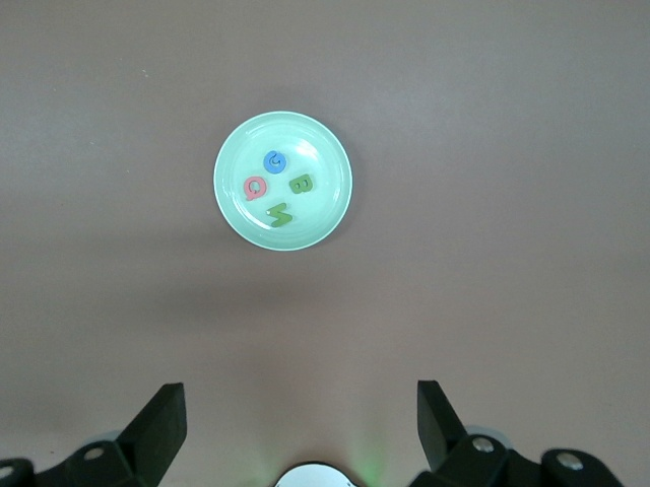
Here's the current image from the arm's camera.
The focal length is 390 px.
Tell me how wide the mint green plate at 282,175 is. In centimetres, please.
19.7 centimetres.
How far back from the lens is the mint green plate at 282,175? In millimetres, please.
581 millimetres.
